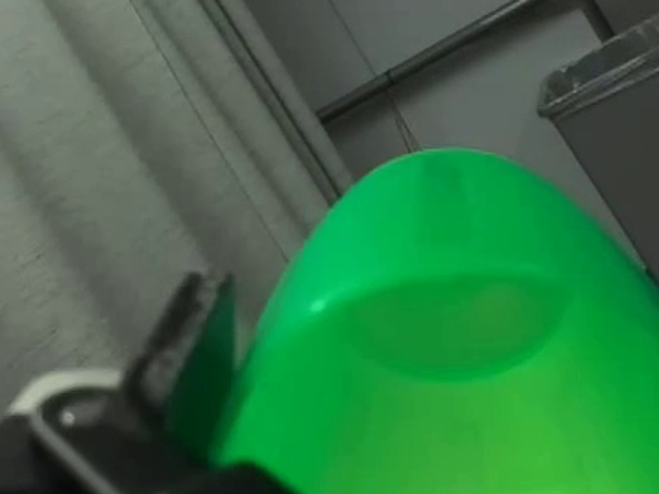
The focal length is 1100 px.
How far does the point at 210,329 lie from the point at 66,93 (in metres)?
1.69

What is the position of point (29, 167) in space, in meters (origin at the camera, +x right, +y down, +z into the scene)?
(-0.449, -0.119, 1.609)

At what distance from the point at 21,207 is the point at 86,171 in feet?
0.58

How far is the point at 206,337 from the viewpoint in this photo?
143 mm

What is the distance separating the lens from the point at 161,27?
2178 mm

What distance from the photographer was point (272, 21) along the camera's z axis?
3.22 meters

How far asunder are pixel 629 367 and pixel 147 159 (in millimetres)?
1772

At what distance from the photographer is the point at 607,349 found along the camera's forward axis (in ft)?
0.45

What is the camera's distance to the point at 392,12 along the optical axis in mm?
3053

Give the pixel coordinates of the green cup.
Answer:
[470,437]

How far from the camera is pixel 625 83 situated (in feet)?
7.96

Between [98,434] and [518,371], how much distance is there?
5.3cm

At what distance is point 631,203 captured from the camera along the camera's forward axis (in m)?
2.51

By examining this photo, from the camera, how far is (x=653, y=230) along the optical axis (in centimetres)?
251.5

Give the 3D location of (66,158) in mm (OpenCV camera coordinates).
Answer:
(-410, -138, 1683)
